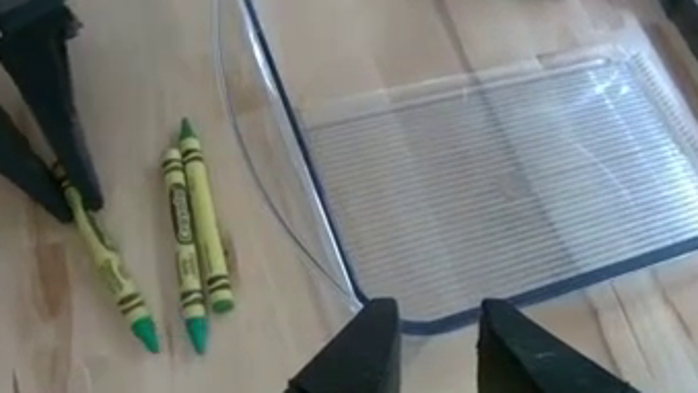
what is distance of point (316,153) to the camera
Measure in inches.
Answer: 12.2 inches.
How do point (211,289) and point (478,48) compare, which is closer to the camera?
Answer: Point (211,289).
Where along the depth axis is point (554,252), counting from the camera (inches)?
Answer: 11.7 inches.
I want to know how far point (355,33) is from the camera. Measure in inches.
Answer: 13.7 inches.
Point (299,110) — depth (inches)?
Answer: 12.6 inches.
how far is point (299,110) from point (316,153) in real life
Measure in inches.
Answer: 1.0 inches.
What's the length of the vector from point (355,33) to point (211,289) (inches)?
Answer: 6.2 inches.
